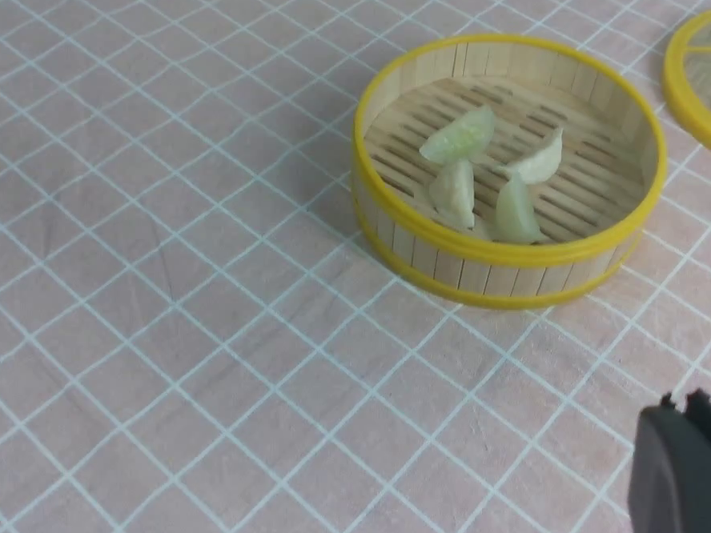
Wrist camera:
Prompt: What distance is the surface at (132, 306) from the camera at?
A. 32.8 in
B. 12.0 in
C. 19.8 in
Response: C

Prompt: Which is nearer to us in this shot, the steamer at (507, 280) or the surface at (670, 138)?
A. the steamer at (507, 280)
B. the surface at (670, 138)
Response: A

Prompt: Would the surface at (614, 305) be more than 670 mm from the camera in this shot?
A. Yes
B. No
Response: B

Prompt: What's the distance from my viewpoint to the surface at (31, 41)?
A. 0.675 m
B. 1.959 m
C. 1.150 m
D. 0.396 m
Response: A

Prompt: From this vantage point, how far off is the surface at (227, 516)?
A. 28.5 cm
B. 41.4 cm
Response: B

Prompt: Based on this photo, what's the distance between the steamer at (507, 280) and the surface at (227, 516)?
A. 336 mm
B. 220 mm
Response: B

